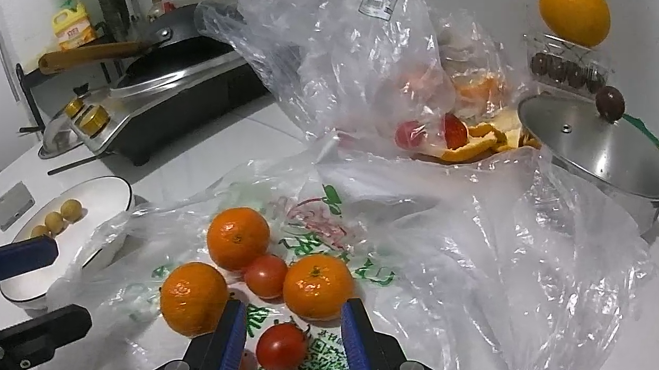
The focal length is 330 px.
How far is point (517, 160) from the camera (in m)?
0.128
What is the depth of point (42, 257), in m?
0.142
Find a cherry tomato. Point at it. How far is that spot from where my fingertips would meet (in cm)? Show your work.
Where the fingertips would meet: pixel (296, 311), depth ≈ 12.9 cm
Cherry tomato: pixel (280, 346), depth ≈ 15.7 cm
Forward = object depth - fingertip depth = 15.7 - 12.9 = 2.8 cm
Right of the fingertips ≈ -0.8 cm
Down from the fingertips ≈ 2.7 cm
Straight-line distance = sqrt(forward^2 + right^2 + down^2) = sqrt(2.8^2 + (-0.8)^2 + 2.7^2) = 4.0 cm
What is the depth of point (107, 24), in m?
0.886
